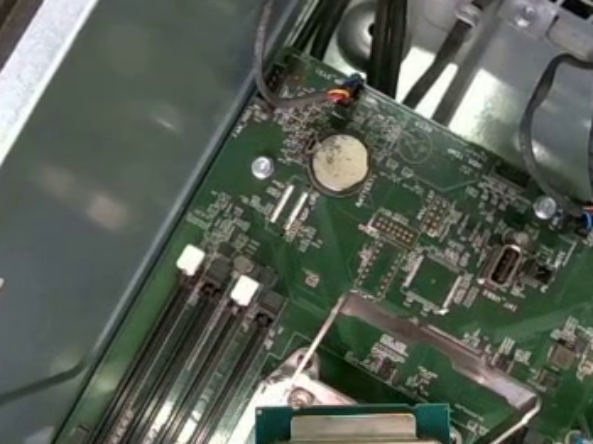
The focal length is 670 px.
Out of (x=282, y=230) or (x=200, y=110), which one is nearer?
(x=200, y=110)

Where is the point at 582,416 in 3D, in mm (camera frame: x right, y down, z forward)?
(98, 67, 228)

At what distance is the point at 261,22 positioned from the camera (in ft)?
0.668

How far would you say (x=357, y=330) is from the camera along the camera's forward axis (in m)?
0.233

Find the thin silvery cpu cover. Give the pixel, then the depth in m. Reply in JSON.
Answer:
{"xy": [478, 370], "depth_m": 0.230}

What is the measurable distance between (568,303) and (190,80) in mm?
149

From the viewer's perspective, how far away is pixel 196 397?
231mm

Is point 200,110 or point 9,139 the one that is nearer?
point 9,139

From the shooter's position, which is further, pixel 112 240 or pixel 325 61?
pixel 325 61

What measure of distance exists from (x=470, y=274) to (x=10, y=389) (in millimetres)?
150

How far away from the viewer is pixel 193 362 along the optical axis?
23.2 centimetres

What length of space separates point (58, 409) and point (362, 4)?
184mm

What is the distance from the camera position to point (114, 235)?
18.9 centimetres

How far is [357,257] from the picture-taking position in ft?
0.773

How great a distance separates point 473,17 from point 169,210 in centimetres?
13.5

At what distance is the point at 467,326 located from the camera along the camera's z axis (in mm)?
232

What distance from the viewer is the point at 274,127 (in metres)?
0.241

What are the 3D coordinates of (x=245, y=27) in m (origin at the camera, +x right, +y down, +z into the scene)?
(-0.016, -0.060, 0.205)
